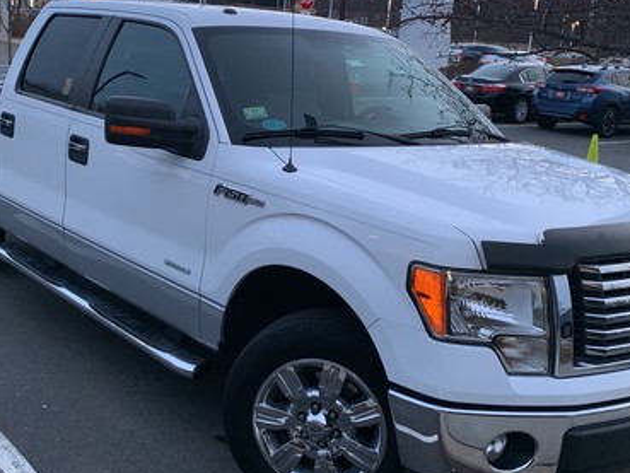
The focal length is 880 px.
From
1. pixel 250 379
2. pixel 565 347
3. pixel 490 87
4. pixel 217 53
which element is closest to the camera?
pixel 565 347

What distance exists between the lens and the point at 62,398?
447 cm

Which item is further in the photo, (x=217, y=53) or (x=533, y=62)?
(x=533, y=62)

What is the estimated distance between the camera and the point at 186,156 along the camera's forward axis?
392 cm

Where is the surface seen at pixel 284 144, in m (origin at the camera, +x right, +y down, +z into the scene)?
(-0.13, -0.40, 3.83)

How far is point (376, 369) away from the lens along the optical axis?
3.19 m

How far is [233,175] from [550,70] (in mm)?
19656

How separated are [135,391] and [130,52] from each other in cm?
180

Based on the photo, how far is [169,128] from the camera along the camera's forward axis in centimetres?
374

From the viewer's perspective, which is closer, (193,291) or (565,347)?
(565,347)

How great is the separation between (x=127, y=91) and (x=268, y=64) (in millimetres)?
815

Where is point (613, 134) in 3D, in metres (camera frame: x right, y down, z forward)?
(7.13, -2.45, 21.38)

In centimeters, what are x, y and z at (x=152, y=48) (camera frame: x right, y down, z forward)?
(-83, -96, 450)

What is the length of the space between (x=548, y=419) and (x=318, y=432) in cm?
91

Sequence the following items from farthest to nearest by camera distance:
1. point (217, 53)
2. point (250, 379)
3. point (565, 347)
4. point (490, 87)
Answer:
point (490, 87) > point (217, 53) > point (250, 379) > point (565, 347)

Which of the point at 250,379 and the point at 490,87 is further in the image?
the point at 490,87

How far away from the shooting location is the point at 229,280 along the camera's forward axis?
12.2ft

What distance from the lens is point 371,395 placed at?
10.6 feet

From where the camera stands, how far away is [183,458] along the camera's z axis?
3.97 meters

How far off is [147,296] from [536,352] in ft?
6.60

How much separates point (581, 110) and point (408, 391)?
1844 cm

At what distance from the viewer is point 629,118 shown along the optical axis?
824 inches

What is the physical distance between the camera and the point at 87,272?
4748 millimetres
